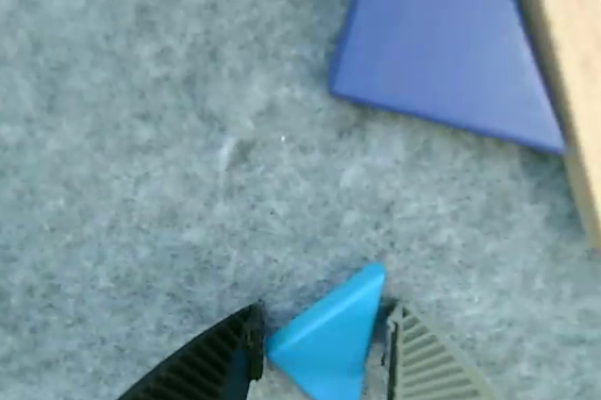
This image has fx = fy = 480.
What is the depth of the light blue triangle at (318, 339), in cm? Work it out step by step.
Real span ≈ 2.2 cm
Edge pixels: (278, 331), (369, 349)
Span in the image = √((369 − 278)² + (349 − 331)²) = 93 px
Depth = focal length × real span ÷ span in the image = 480 × 2.2 ÷ 93 = 11.4 cm
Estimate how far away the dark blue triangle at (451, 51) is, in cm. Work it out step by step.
Real span ≈ 3.6 cm
Edge pixels: (345, 24), (540, 74)
Span in the image = √((540 − 345)² + (74 − 24)²) = 201 px
Depth = focal length × real span ÷ span in the image = 480 × 3.6 ÷ 201 = 8.6 cm
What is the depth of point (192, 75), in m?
0.10
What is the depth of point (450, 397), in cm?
8.8
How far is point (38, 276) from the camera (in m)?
0.12
